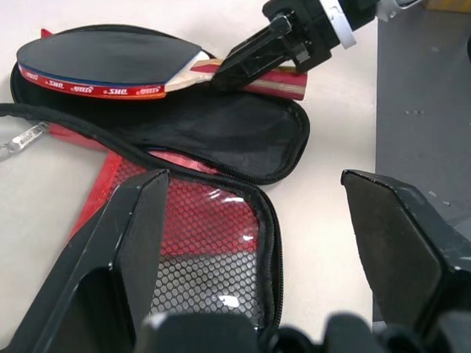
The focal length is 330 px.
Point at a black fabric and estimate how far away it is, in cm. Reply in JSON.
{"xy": [251, 136], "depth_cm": 26.6}
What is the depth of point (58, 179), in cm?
23.2
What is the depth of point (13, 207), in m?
0.21
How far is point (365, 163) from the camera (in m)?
0.27
